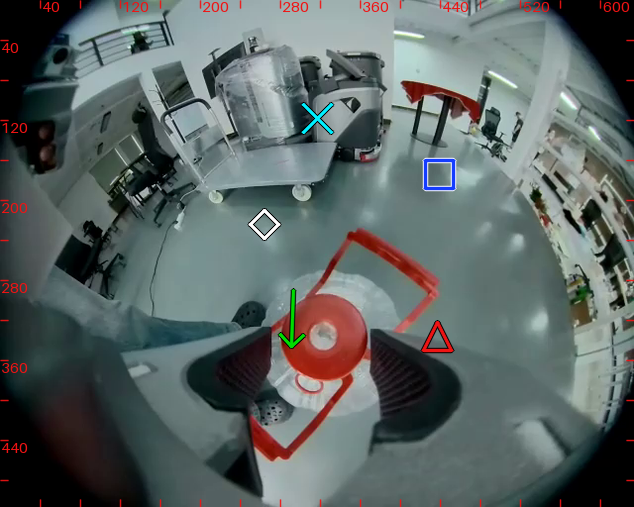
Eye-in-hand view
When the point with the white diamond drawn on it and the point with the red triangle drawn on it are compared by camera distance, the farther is the point with the white diamond drawn on it.
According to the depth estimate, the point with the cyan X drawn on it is 0.961 metres from the camera.
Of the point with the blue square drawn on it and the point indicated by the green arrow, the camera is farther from the point with the blue square drawn on it.
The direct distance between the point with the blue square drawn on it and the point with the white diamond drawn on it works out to 1.533 metres.
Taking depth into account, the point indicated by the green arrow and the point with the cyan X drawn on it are 1.465 metres apart.
